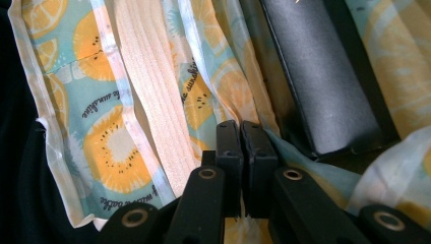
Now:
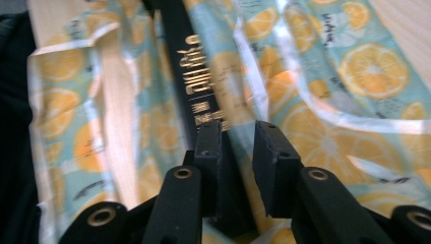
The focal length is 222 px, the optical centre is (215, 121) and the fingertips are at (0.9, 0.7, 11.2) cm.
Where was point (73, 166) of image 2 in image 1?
[77, 72]
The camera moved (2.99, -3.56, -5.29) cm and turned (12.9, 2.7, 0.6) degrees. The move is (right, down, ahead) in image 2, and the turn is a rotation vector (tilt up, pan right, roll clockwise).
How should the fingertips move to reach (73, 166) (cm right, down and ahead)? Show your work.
Match in image 1: (77, 72)
Lens distortion: small
Corrected for the turn = (77, 72) rotated by (-12.9, -2.7, -0.6) degrees = (65, 124)
Parallax in y = 124 - 166 = -42 px
Pixels from centre = 124 - 121 = 3 px
Depth = (focal length × move down - pixels from centre × move ahead) / parallax = (222 × (-3.56) - 3 × (-5.29)) / (-42) = (-790.32 - (-15.87)) / (-42) = -774.45 / (-42) = 18.4 cm
Right of the camera = (x - centre x) × depth / focal length = (73 - 215) × 18.4 / 222 = -11.8 cm
Down from the camera = (y - centre y) × depth / focal length = (166 - 121) × 18.4 / 222 = 3.7 cm
Offset = (right, down, depth) - fingertips = (-11.8, 3.7, 18.4) - (0.9, 0.7, 11.2) = (-12.7, 3.0, 7.2) cm
Between the fingers? no
